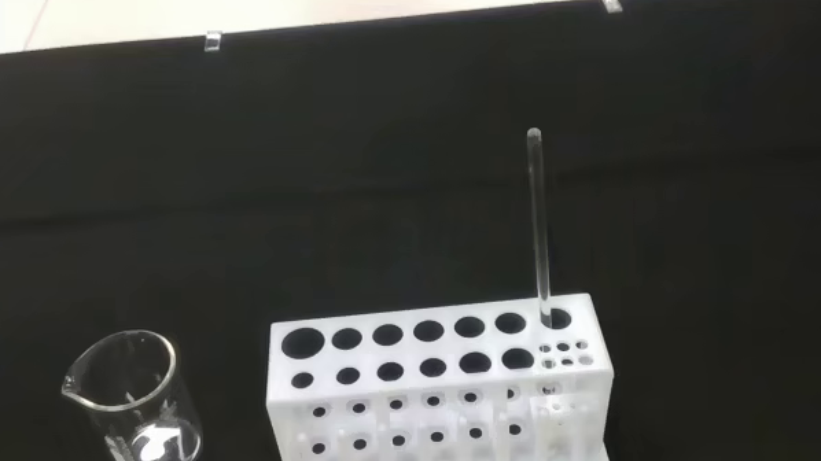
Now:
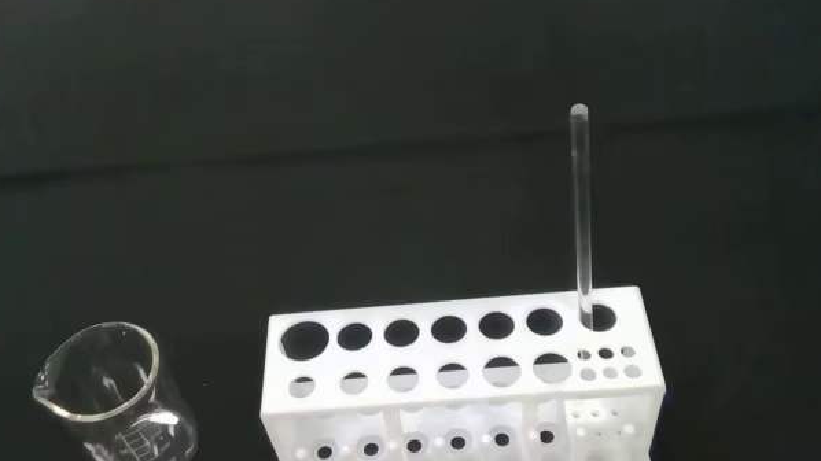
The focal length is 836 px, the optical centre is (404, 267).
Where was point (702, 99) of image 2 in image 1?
[641, 151]
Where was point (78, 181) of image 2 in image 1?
[87, 225]
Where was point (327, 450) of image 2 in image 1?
[321, 446]
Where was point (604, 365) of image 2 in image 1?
[562, 356]
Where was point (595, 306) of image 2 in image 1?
[553, 310]
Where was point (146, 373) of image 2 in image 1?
[163, 374]
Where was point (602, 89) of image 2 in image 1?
[554, 143]
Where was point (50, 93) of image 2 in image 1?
[58, 150]
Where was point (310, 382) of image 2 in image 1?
[309, 376]
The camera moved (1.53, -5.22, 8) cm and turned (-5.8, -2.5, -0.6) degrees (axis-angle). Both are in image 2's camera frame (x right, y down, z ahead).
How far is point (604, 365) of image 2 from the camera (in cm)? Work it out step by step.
Match in image 1: (562, 356)
Lens distortion: small
Without the rotation = (562, 356) rotated by (5.8, 2.5, 0.6) degrees = (599, 273)
Disparity in y = 273 - 365 = -92 px
Pixels from centre = 273 - 267 = 6 px
Depth = (focal length * move down - pixels from centre * move ahead) / disparity = (836 * (-5.22) - 6 * 8) / (-92) = (-4363.92 - 48) / (-92) = -4411.92 / (-92) = 48.0 cm
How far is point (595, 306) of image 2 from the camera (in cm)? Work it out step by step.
Match in image 1: (553, 310)
Lens distortion: small
Without the rotation = (553, 310) rotated by (5.8, 2.5, 0.6) degrees = (591, 227)
Disparity in y = 227 - 306 = -79 px
Pixels from centre = 227 - 267 = -40 px
Depth = (focal length * move down - pixels from centre * move ahead) / disparity = (836 * (-5.22) - (-40) * 8) / (-79) = (-4363.92 - (-320)) / (-79) = -4043.92 / (-79) = 51.2 cm
